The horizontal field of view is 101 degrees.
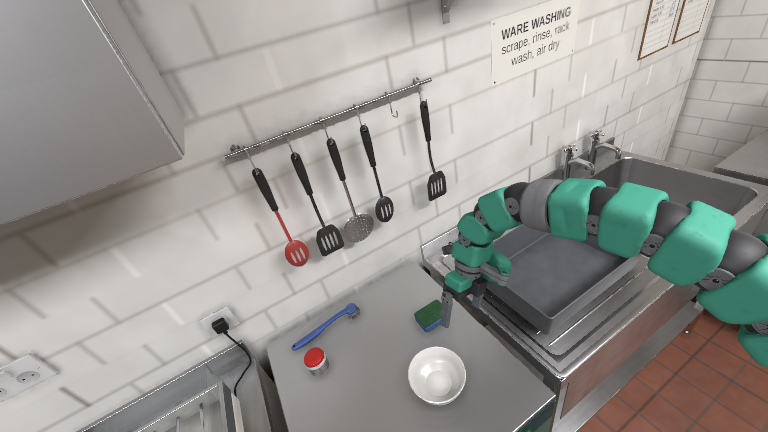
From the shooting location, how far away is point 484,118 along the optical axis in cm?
114.0

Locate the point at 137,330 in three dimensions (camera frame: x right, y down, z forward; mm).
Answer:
(-660, 306, 853)

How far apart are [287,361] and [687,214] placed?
102.6 cm

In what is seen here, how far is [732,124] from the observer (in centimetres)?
169.5

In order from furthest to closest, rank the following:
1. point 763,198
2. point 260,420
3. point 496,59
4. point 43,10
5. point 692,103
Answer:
point 692,103 → point 763,198 → point 496,59 → point 260,420 → point 43,10

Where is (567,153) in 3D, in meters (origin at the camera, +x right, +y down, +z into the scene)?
(0.805, -0.274, 1.398)

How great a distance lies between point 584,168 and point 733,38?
0.971m

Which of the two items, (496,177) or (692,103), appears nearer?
(496,177)

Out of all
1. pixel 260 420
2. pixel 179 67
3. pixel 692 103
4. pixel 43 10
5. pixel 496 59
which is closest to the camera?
pixel 43 10

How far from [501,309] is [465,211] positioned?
1.393 feet

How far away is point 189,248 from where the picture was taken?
829 millimetres

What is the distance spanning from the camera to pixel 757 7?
4.766 feet

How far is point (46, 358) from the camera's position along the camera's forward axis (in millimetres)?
774

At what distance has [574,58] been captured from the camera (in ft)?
4.061

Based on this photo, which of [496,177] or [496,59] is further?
[496,177]

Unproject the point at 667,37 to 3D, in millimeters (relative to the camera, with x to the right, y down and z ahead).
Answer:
(1312, -826, 1475)

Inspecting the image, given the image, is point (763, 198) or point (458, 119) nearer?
point (458, 119)

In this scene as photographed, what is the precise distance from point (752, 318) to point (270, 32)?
94.0 cm

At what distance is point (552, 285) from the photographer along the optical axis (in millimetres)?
1052

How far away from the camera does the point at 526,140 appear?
1303mm

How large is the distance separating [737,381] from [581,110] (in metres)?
1.458

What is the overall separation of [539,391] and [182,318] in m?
0.972

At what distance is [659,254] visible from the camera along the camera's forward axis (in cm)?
42.3
